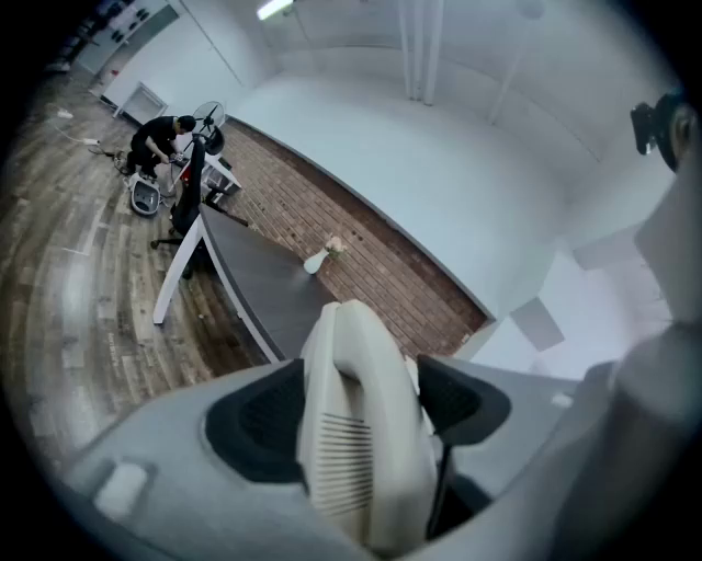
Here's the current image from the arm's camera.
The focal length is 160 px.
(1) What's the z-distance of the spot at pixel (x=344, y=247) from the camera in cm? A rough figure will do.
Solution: ~113 centimetres
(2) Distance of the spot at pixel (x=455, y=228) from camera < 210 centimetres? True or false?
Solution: true
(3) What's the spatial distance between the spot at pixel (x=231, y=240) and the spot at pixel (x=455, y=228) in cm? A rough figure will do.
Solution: ~123 centimetres
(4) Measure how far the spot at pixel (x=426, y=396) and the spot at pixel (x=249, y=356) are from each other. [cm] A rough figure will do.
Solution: ~129 centimetres
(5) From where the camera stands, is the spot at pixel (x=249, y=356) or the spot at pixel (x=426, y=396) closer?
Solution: the spot at pixel (x=426, y=396)
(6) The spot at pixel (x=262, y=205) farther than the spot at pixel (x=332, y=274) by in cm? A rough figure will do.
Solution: ~23 centimetres
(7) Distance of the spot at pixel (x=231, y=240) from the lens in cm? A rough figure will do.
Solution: ~56 centimetres
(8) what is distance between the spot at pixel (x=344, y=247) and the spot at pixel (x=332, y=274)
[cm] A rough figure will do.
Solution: ~23 centimetres
